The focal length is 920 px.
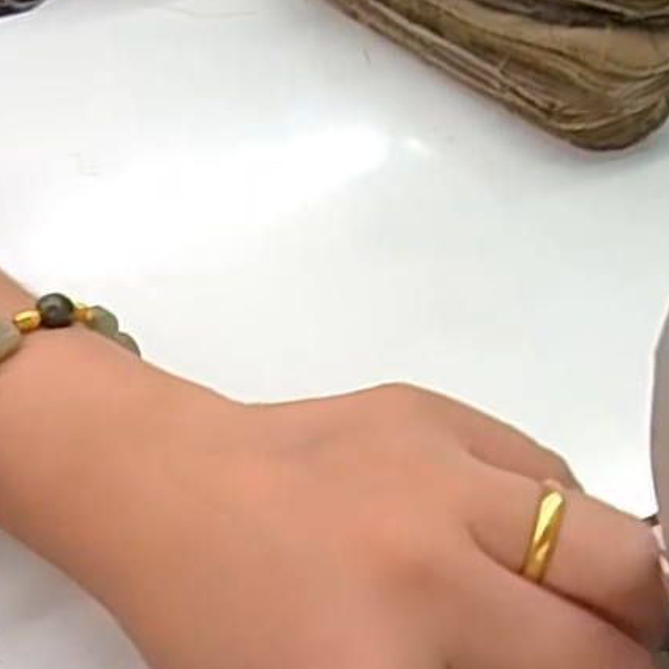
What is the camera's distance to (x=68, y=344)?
0.239 metres

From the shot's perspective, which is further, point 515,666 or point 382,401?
point 382,401

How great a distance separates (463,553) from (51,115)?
1.210ft

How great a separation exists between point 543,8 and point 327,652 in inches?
12.24

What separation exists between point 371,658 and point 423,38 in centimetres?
32.8

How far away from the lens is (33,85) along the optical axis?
45.8 centimetres

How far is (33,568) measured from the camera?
274 mm

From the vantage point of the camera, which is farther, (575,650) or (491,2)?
(491,2)

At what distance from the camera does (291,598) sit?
0.576 ft

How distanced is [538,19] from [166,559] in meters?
0.295

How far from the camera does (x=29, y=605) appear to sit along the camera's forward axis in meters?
0.266

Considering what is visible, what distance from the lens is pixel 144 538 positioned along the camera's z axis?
0.656ft

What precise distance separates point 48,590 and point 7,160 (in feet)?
0.869

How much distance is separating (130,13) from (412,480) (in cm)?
36.5

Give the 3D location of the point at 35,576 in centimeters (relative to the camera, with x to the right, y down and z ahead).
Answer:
(-8.9, 7.2, 27.2)

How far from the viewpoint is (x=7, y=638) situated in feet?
0.854

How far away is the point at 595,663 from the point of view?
0.170 metres

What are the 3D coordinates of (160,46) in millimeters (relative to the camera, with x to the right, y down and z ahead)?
(-89, -147, 462)

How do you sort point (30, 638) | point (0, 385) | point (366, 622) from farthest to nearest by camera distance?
point (30, 638) → point (0, 385) → point (366, 622)

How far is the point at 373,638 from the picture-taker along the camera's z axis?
163 mm

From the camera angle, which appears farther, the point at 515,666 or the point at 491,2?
the point at 491,2

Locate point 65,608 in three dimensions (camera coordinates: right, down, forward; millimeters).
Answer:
(-78, 79, 265)

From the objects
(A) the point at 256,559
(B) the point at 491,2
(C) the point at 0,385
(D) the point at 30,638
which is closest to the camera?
(A) the point at 256,559
